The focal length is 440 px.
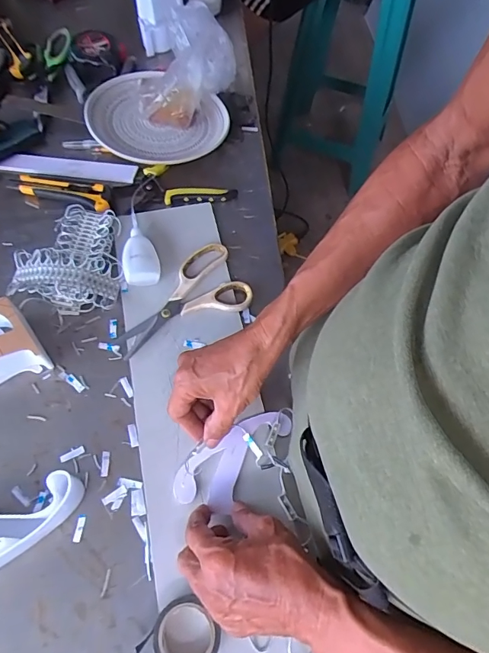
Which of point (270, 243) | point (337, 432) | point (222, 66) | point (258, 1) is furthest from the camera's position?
point (258, 1)

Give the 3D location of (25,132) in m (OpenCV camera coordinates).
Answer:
(-0.329, -0.291, 0.655)

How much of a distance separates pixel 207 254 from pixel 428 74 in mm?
1627

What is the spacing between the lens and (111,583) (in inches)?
15.95

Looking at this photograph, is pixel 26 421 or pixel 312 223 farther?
pixel 312 223

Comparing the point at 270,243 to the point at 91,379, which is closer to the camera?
the point at 91,379

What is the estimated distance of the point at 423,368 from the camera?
0.24 metres

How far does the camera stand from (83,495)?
17.32 inches

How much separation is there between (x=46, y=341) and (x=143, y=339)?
11.9cm

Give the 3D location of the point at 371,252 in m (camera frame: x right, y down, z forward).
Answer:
(0.115, -0.067, 0.394)

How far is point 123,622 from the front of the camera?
0.39 metres

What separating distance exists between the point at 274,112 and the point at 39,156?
1097 millimetres

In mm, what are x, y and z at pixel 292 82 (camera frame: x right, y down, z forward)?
(162, -831, 1483)

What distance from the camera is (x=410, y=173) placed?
37.1 centimetres

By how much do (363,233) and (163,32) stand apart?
1.996ft

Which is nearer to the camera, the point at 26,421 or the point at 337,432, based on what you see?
the point at 337,432

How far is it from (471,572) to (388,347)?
12.2cm

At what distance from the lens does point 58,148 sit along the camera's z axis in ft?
2.13

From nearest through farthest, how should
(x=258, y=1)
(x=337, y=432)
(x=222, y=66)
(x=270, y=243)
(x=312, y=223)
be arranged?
(x=337, y=432) < (x=270, y=243) < (x=222, y=66) < (x=258, y=1) < (x=312, y=223)

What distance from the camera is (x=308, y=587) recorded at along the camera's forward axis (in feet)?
1.05

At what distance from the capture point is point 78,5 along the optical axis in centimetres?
89.7

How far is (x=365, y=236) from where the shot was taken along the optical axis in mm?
389

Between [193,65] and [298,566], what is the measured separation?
0.63 metres
